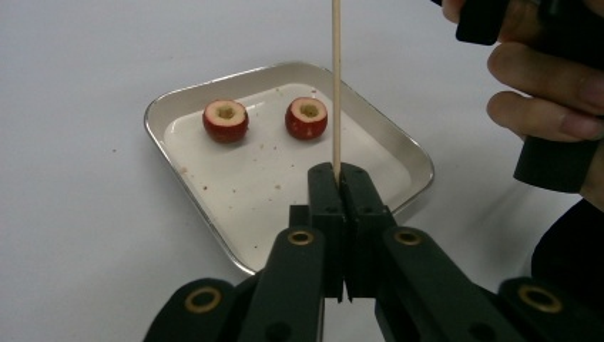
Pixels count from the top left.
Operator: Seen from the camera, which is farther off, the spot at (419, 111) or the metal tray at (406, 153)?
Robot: The spot at (419, 111), I'd say.
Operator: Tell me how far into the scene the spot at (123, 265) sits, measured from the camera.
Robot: 14.8 centimetres or so.
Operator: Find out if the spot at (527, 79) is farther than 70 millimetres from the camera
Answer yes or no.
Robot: yes
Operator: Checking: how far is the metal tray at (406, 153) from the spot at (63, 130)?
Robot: My estimate is 22.8 centimetres.
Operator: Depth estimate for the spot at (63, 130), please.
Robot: The camera is 19.3 centimetres from the spot at (63, 130).
